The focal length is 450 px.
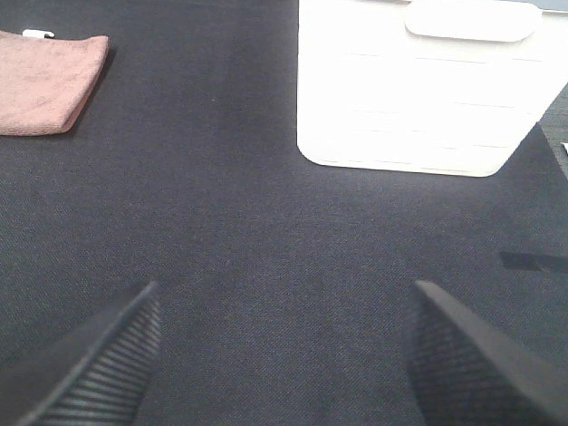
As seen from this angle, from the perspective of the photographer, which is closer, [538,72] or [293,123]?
[538,72]

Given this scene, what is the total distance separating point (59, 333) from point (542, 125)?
20.98 inches

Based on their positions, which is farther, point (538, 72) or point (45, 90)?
point (45, 90)

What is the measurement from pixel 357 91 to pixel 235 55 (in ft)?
0.864

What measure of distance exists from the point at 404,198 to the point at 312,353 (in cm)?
18.3

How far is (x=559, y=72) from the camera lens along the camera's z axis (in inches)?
13.37

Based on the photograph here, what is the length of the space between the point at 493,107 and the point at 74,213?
14.76 inches

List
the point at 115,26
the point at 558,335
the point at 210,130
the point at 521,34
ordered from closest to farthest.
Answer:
the point at 521,34, the point at 558,335, the point at 210,130, the point at 115,26

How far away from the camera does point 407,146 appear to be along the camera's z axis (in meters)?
0.426

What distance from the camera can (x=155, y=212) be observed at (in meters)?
0.419

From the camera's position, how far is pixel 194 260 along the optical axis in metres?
0.388

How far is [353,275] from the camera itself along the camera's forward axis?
38.7 cm

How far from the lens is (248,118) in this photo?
50.8 centimetres

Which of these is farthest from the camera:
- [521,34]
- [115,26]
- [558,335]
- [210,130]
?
[115,26]

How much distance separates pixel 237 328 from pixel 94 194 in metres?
0.194

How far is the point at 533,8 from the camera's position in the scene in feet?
0.967

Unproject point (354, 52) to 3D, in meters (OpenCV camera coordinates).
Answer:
(0.053, -0.121, 0.339)

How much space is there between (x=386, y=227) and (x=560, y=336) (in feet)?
0.519

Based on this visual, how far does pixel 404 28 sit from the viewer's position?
0.318m

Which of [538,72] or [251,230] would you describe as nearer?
[538,72]

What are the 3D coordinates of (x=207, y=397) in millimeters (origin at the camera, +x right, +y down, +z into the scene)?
(-53, 128, 321)

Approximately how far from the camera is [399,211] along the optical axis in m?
0.432

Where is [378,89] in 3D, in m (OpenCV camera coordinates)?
(0.077, -0.101, 0.367)
